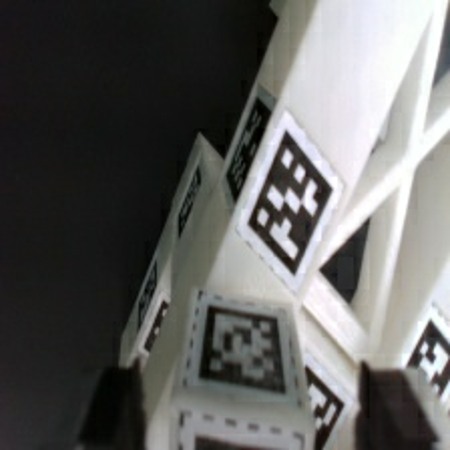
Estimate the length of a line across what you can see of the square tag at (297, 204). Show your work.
Real size ≈ 2.5 cm
Edge pixels: (253, 185), (329, 218)
Apparent size = √((329 − 253)² + (218 − 185)²) = 83 px
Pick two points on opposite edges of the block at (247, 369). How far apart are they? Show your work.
Real size ≈ 2.8 cm
Edge pixels: (179, 369), (302, 369)
Apparent size = 302 − 179 = 123 px
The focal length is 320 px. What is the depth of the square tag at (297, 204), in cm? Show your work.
Depth = focal length × real size / apparent size = 320 × 2.5 / 83 = 9.6 cm
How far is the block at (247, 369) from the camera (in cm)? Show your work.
Depth = focal length × real size / apparent size = 320 × 2.8 / 123 = 7.3 cm
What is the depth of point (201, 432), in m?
0.066
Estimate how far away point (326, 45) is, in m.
0.088
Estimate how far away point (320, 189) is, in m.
0.096
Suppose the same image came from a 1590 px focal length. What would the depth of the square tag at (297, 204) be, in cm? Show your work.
Depth = focal length × real size / apparent size = 1590 × 2.5 / 83 = 47.9 cm
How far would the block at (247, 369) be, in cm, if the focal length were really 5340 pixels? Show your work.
Depth = focal length × real size / apparent size = 5340 × 2.8 / 123 = 121.6 cm
